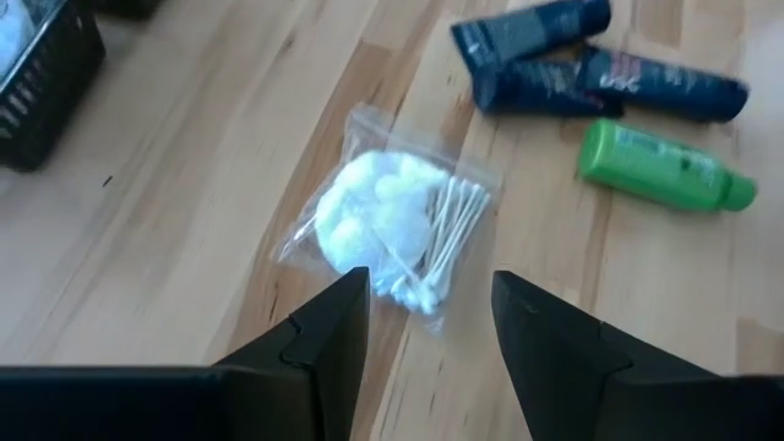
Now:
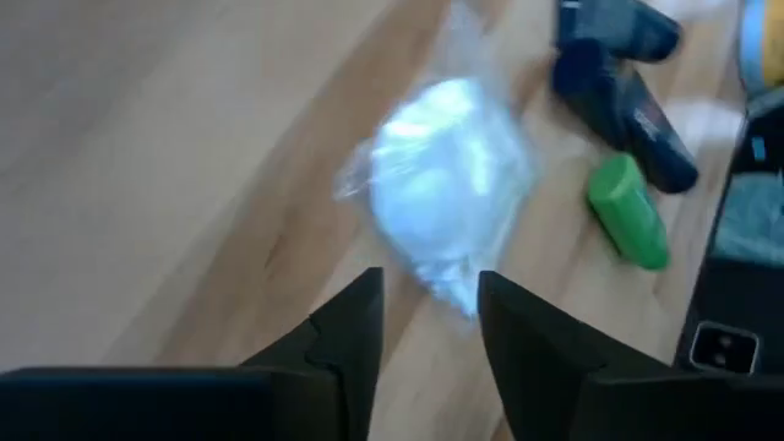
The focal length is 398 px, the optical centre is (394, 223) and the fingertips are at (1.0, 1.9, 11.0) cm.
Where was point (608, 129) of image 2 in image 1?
[572, 108]
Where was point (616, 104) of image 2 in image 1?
[561, 88]
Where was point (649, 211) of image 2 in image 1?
[668, 157]
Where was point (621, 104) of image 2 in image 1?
[574, 83]
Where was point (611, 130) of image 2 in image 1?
[578, 107]
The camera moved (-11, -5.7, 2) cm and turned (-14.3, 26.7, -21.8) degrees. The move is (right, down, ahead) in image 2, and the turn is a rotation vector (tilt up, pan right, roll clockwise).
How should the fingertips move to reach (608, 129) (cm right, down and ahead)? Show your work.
Match in image 1: (572, 108)
Lens distortion: small
Without the rotation = (572, 108) rotated by (14.3, -26.7, 21.8) degrees = (432, 52)
Parallax in x = 432 - 608 = -176 px
Pixels from centre = 432 - 394 = 38 px
Depth = (focal length · move right - pixels from centre · move ahead) / parallax = (398 · (-11) - 38 · 2) / (-176) = (-4378 - 76) / (-176) = -4454 / (-176) = 25.3 cm
Right of the camera ≈ 13.7 cm
Down from the camera ≈ -6.1 cm
From the fingertips = (right, down, depth) - fingertips = (13.7, -6.1, 25.3) - (1.0, 1.9, 11.0) = (12.7, -8.0, 14.3) cm
Between the fingers? no
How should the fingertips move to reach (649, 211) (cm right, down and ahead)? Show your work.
Match in image 1: (668, 157)
Lens distortion: small
Without the rotation = (668, 157) rotated by (14.3, -26.7, 21.8) degrees = (478, 134)
Parallax in x = 478 - 649 = -171 px
Pixels from centre = 478 - 394 = 84 px
Depth = (focal length · move right - pixels from centre · move ahead) / parallax = (398 · (-11) - 84 · 2) / (-171) = (-4378 - 168) / (-171) = -4546 / (-171) = 26.6 cm
Right of the camera ≈ 17.3 cm
Down from the camera ≈ -0.8 cm
From the fingertips = (right, down, depth) - fingertips = (17.3, -0.8, 26.6) - (1.0, 1.9, 11.0) = (16.3, -2.7, 15.6) cm
Between the fingers? no
